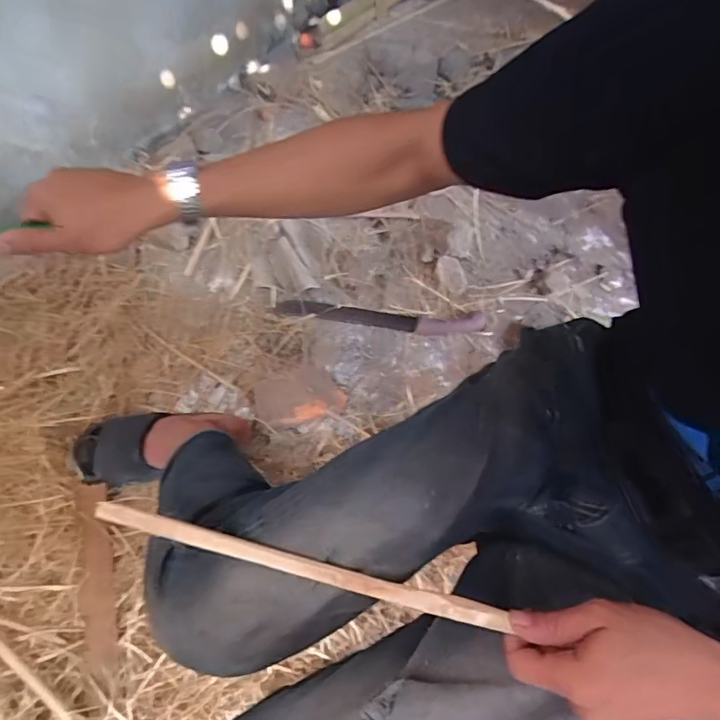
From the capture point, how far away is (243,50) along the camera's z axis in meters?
1.156

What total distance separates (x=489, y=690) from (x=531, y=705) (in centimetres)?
3.1

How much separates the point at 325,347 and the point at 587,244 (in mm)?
572

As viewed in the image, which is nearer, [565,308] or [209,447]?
[209,447]

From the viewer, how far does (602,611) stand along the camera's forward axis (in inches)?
13.28

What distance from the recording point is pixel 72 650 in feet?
2.425

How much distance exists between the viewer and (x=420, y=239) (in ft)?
3.294

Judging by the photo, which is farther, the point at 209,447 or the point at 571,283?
the point at 571,283

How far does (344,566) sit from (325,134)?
0.367m

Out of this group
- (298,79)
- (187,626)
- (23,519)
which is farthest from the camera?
(298,79)

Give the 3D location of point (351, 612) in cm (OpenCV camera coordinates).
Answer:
(-0.7, 19.7, 38.5)

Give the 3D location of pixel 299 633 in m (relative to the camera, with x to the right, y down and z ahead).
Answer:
(-0.044, 0.200, 0.361)

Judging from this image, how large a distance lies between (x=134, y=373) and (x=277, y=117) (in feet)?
2.261

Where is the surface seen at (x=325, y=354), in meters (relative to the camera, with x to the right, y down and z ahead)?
(-0.064, -0.010, 0.929)

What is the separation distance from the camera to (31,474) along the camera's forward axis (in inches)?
31.83

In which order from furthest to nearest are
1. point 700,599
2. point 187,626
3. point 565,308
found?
point 565,308 → point 700,599 → point 187,626

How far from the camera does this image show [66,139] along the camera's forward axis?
1001 millimetres

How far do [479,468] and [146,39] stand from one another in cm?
106.5

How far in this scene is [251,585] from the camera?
0.358m

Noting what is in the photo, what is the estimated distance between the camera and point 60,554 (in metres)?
0.781

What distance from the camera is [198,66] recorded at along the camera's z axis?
1.114 meters

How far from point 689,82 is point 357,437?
2.126 feet

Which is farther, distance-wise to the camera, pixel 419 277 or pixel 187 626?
pixel 419 277
